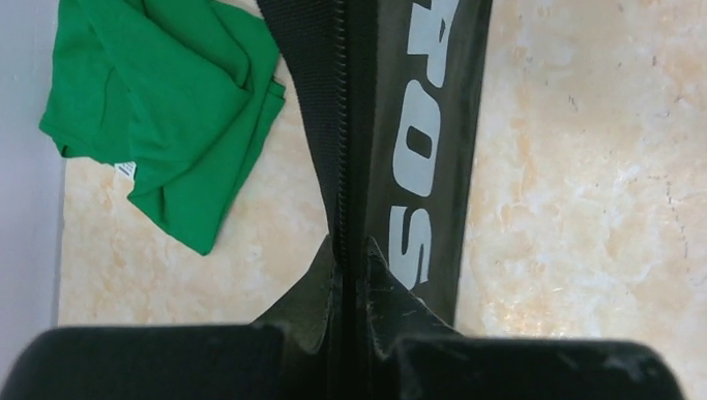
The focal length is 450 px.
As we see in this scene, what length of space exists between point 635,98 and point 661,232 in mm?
87

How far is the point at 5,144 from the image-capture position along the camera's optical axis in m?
0.452

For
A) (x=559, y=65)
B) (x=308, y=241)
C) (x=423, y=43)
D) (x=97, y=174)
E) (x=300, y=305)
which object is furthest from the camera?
(x=97, y=174)

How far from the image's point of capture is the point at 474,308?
0.339 metres

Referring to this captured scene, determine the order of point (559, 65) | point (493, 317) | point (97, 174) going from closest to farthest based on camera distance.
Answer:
point (559, 65)
point (493, 317)
point (97, 174)

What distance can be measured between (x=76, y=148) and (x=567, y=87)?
1.520 ft

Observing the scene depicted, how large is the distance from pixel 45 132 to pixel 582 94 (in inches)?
20.24

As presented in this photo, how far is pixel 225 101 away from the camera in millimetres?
357

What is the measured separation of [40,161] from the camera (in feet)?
1.606

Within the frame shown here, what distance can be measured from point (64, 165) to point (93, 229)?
0.081 m

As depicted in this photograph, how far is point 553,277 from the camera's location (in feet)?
1.031

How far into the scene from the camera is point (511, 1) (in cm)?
29.5

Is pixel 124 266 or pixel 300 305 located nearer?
pixel 300 305

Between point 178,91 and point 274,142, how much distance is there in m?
0.088

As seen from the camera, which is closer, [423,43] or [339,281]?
[339,281]

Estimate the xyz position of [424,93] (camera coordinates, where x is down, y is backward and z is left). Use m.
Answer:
(-0.050, -0.207, -0.033)

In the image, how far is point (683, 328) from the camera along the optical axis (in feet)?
0.947

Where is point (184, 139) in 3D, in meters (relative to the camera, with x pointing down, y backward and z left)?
(-0.052, -0.378, 0.143)

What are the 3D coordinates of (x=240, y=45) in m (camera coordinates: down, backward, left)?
(-0.125, -0.359, 0.092)

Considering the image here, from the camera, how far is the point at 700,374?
0.948 ft

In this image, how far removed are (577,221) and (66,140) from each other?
48.6cm

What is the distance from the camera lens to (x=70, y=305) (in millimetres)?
525

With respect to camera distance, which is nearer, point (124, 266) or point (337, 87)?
point (337, 87)
